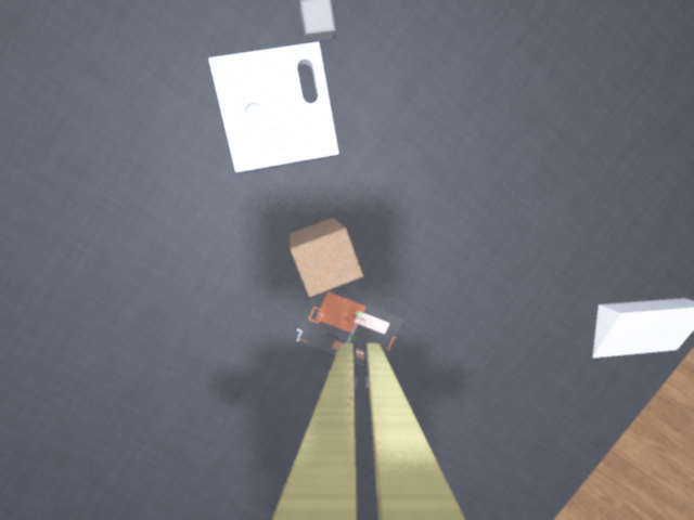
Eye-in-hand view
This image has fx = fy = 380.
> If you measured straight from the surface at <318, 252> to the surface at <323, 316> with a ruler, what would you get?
10.5 cm
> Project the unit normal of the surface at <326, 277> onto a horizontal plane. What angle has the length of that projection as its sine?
0 deg
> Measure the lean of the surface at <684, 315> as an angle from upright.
65 deg
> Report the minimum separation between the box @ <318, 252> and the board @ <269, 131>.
4.9 cm
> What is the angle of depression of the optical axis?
76 deg
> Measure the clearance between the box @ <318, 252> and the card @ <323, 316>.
1.6 cm
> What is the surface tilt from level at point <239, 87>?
0 deg
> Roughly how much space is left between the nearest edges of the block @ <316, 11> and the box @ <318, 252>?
13.4 cm
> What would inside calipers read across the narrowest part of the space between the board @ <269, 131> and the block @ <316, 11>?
0.4 cm
